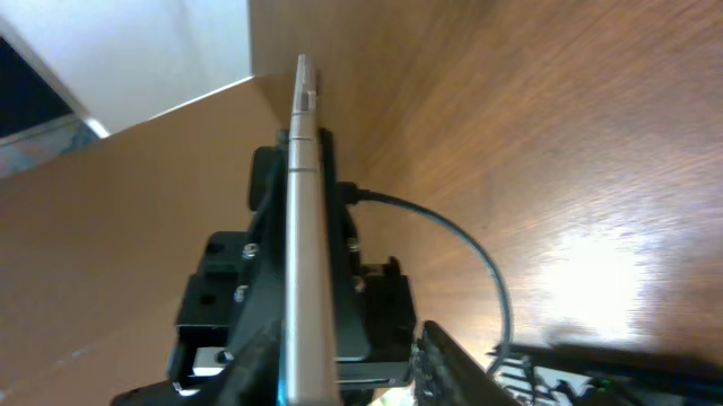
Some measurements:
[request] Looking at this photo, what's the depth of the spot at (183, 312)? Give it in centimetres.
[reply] approx. 16.2 centimetres
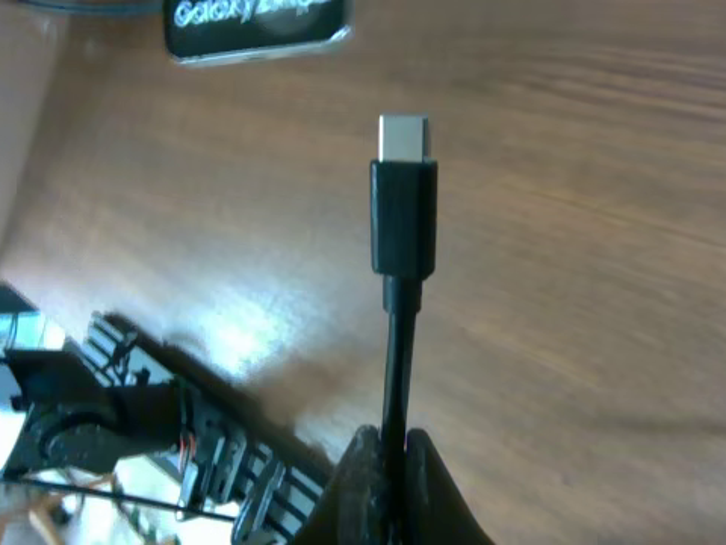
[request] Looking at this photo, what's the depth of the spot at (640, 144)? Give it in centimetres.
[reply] approx. 29.3 centimetres
